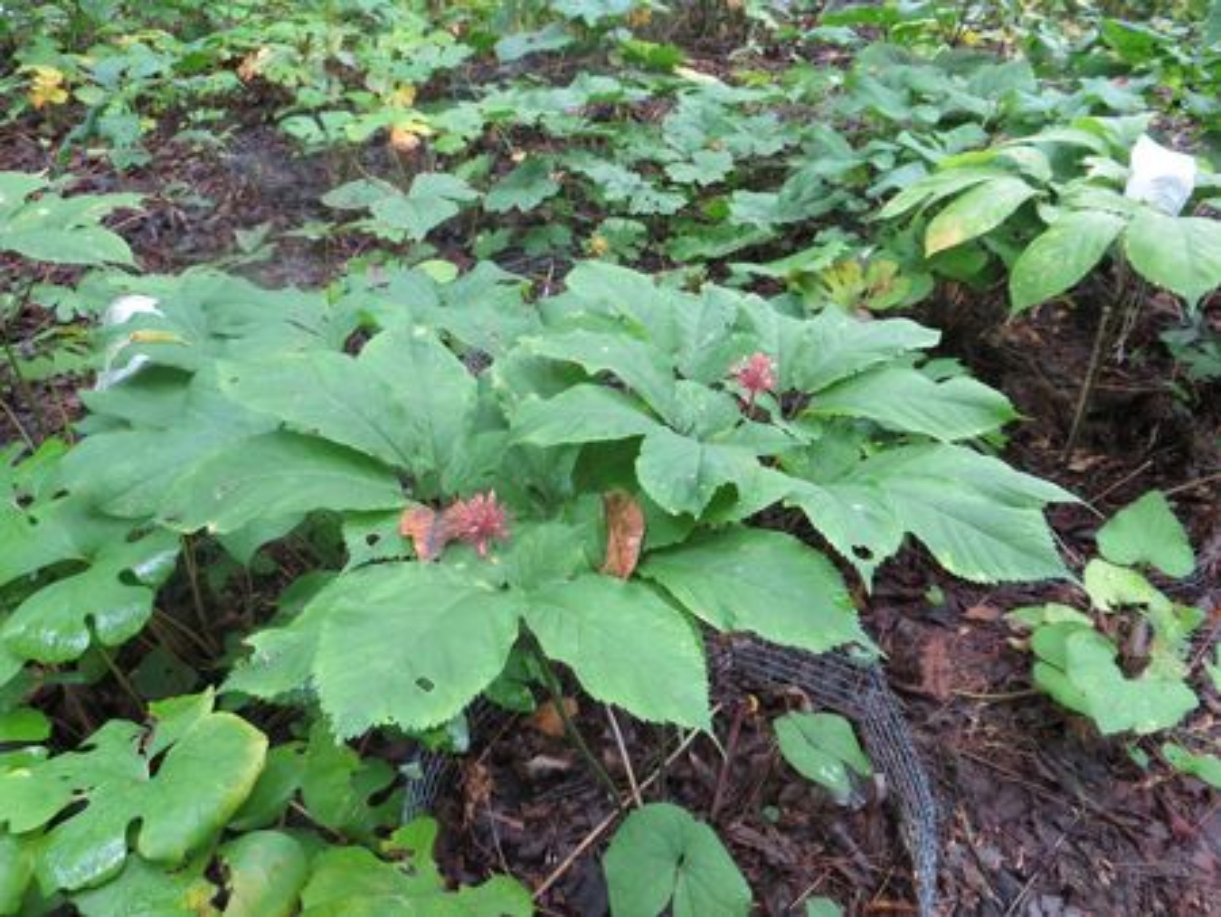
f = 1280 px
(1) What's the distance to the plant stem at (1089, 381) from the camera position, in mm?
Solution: 1133mm
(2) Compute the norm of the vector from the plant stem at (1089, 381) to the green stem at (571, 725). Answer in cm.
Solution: 61.9cm
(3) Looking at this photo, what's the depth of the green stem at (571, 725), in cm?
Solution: 77.1cm
